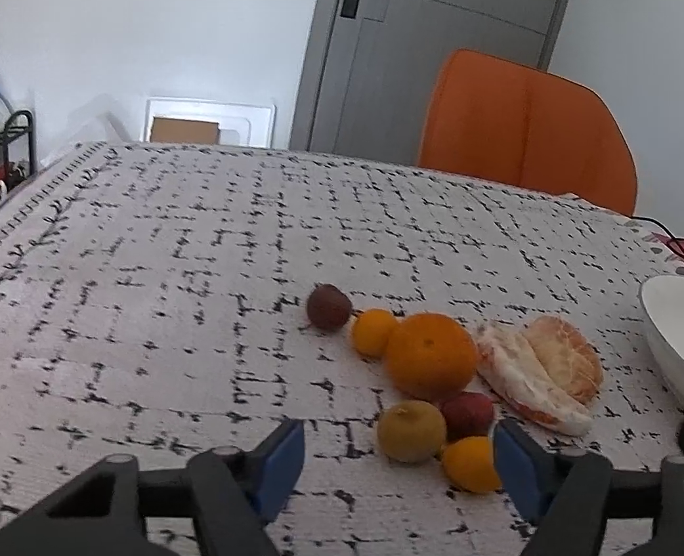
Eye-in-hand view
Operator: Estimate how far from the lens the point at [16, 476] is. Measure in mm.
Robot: The depth is 144 millimeters.
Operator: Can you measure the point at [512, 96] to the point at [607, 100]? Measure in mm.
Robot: Close to 742 millimeters.
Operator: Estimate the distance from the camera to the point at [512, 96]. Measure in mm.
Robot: Somewhere near 793 millimeters.
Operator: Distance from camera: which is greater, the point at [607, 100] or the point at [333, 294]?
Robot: My answer is the point at [607, 100].
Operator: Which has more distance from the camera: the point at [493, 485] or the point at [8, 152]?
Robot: The point at [8, 152] lies farther out.
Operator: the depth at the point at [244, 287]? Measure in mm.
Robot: Roughly 275 millimeters.
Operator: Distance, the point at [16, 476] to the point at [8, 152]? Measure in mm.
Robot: About 1781 millimeters, straight-line.
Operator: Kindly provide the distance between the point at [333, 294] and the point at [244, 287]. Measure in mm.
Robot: The distance is about 54 millimeters.
